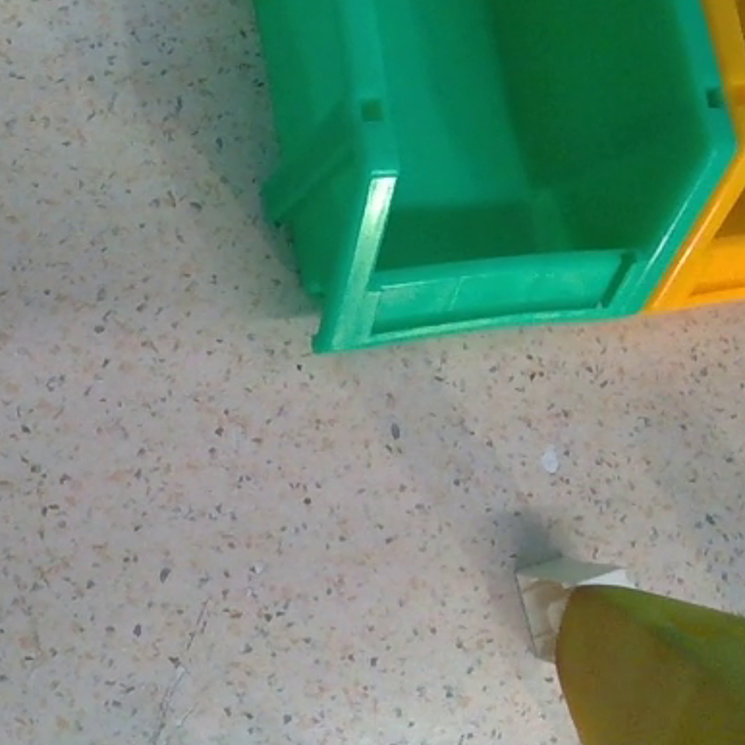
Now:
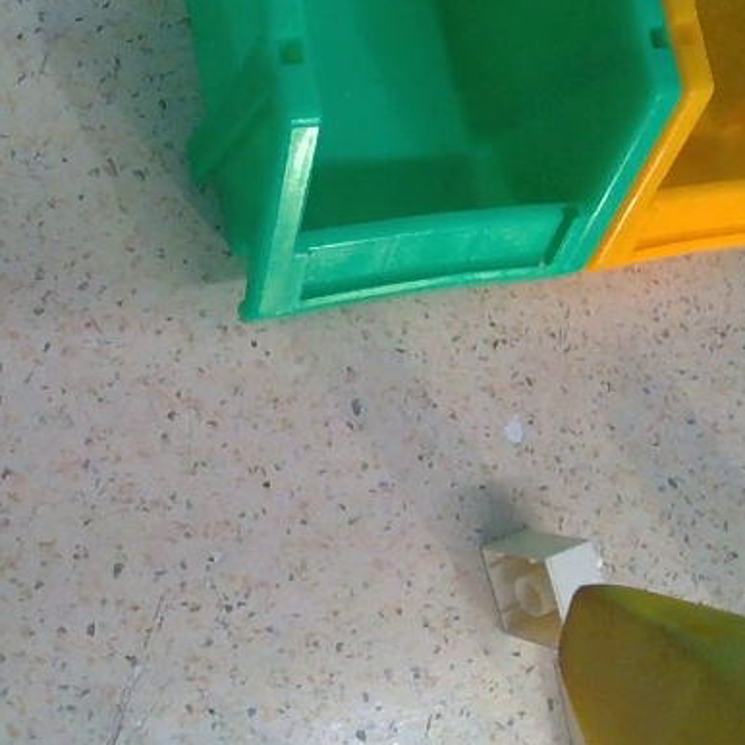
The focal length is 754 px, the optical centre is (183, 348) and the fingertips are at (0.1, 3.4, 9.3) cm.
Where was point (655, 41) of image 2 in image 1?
[711, 101]
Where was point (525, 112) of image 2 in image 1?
[583, 163]
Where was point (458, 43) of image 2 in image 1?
[520, 98]
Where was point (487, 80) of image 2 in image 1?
[548, 133]
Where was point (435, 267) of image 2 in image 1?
[496, 307]
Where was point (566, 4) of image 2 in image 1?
[626, 65]
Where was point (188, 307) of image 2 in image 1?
[237, 331]
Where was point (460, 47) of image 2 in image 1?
[522, 102]
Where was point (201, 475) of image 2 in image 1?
[246, 489]
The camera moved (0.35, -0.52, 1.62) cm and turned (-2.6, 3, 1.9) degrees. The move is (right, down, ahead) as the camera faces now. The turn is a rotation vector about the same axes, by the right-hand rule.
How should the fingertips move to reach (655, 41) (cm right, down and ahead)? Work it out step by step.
Match in image 1: (711, 101)
Lens distortion: too large to triangulate
Depth by eye ~ 20.9 cm
Right of the camera ~ 13.3 cm
Down from the camera ~ -8.6 cm
From the fingertips = (right, down, depth) - fingertips = (13.3, -8.6, 20.9) - (0.1, 3.4, 9.3) = (13.2, -12.0, 11.6) cm
Is that point where the fingertips would close? no
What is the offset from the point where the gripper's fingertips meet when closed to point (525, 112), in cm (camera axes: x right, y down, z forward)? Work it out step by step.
Match in image 1: (583, 163)
Lens distortion: too large to triangulate
Depth by eye ~ 24.8 cm
Right of the camera ~ 11.4 cm
Down from the camera ~ -7.8 cm
From the fingertips = (right, down, depth) - fingertips = (11.4, -7.8, 24.8) - (0.1, 3.4, 9.3) = (11.3, -11.2, 15.5) cm
Is that point where the fingertips would close? no
